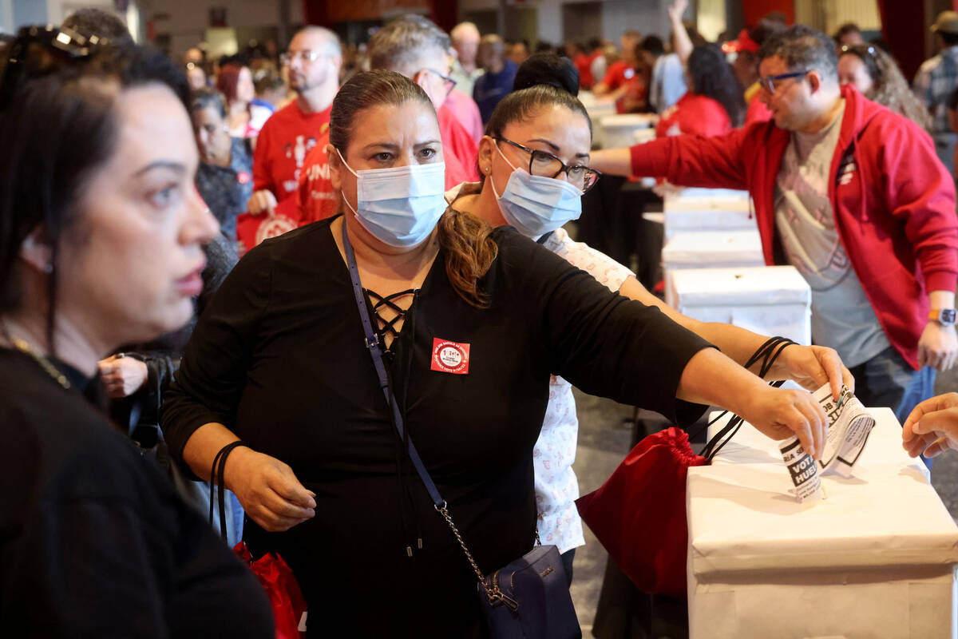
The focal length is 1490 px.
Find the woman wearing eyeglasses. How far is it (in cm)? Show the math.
Location: (538, 214)
Edges: (519, 68), (569, 577)
Apparent size = sqrt((569 - 519)^2 + (577 - 68)^2) = 511 px
Physical size: about 94.2 cm
Depth = focal length * physical size / apparent size = 1490 * 94.2 / 511 = 274.7 cm
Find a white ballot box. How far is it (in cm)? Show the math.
Location: (746, 299)
Edges: (670, 287), (810, 310)
Apparent size = sqrt((810 - 670)^2 + (310 - 287)^2) = 142 px
Physical size: about 30.1 cm
Depth = focal length * physical size / apparent size = 1490 * 30.1 / 142 = 315.8 cm
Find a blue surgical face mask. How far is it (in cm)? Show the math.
Location: (399, 201)
Edges: (346, 204), (445, 200)
Apparent size = sqrt((445 - 346)^2 + (204 - 200)^2) = 99 px
Physical size: about 15.8 cm
Depth = focal length * physical size / apparent size = 1490 * 15.8 / 99 = 237.8 cm
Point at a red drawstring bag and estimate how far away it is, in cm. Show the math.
Location: (658, 500)
Edges: (618, 565), (773, 337)
Apparent size = sqrt((773 - 618)^2 + (565 - 337)^2) = 276 px
Physical size: about 44.1 cm
Depth = focal length * physical size / apparent size = 1490 * 44.1 / 276 = 238.1 cm
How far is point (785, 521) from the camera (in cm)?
209.0
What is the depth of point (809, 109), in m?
3.487
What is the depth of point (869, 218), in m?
3.437
